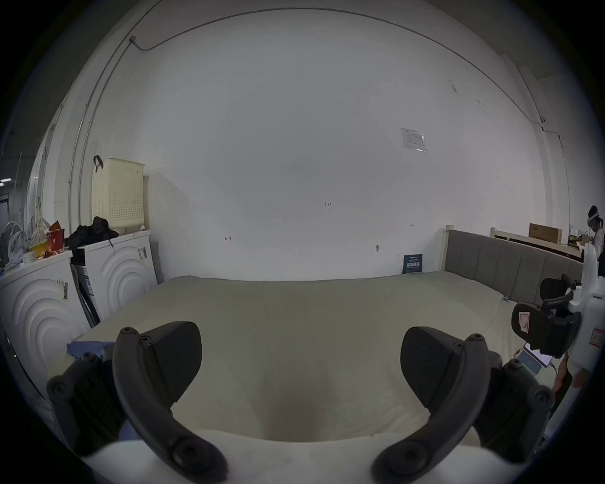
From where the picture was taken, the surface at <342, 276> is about 115 centimetres away.
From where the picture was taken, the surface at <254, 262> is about 112 centimetres away.
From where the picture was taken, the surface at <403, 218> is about 110 centimetres away.
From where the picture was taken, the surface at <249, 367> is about 40 centimetres away.
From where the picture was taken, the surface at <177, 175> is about 101 centimetres away.
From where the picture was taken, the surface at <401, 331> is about 53 centimetres away.
